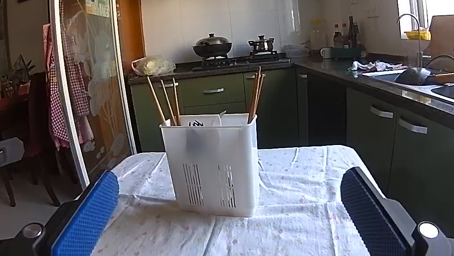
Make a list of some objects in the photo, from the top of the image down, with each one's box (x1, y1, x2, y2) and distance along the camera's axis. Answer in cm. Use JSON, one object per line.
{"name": "checkered apron", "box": [43, 4, 93, 148], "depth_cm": 131.9}
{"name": "black cooking pot", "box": [193, 33, 232, 58], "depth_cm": 216.3}
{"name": "gas stove", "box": [192, 51, 290, 71], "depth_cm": 226.0}
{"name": "white plastic container", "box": [160, 114, 259, 217], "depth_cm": 39.9}

